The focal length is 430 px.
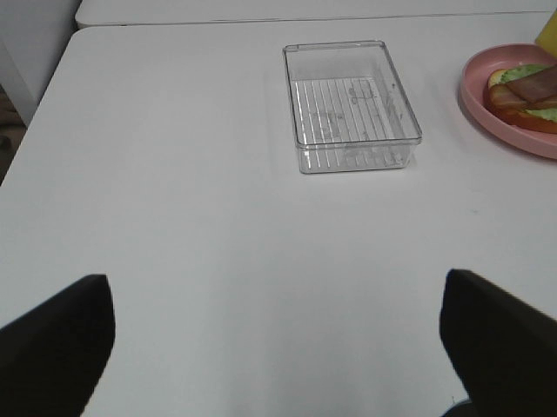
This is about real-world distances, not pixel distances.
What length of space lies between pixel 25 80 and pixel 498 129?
1.894ft

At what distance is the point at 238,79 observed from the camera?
596 millimetres

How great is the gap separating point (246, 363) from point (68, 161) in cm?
31.2

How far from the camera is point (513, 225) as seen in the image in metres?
0.43

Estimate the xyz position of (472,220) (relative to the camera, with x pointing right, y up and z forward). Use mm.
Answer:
(199, -31, 440)

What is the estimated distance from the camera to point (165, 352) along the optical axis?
35.3 centimetres

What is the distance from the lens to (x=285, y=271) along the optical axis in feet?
1.31

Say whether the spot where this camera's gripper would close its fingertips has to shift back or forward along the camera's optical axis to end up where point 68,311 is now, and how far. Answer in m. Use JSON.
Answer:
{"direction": "back", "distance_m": 0.025}

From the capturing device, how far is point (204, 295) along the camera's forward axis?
0.39 m

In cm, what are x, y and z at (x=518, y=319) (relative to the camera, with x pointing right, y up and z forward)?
(5.0, -2.7, 9.0)

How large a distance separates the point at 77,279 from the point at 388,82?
413 millimetres

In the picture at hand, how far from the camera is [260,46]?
2.126 feet

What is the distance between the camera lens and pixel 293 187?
0.47 metres

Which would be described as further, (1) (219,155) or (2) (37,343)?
(1) (219,155)

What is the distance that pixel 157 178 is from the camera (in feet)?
1.57

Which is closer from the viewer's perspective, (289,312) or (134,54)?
(289,312)

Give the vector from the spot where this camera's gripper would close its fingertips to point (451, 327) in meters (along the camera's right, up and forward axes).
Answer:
(0.047, -0.005, -0.005)

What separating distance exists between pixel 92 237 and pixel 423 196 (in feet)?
1.12

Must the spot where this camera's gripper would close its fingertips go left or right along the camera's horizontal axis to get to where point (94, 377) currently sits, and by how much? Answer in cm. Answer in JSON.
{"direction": "left", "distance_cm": 4.6}

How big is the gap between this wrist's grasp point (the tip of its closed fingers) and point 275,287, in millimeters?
275

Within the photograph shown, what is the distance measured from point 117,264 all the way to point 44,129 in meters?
0.23

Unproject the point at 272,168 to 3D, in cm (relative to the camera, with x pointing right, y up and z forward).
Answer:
(-0.4, 2.3, 48.7)

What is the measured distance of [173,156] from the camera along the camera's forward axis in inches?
19.66

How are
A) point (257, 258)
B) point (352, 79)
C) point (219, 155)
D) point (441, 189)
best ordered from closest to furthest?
point (257, 258)
point (441, 189)
point (219, 155)
point (352, 79)

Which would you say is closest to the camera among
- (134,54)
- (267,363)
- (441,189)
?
(267,363)

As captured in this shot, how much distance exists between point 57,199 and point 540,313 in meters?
0.47

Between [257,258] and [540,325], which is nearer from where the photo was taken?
[540,325]
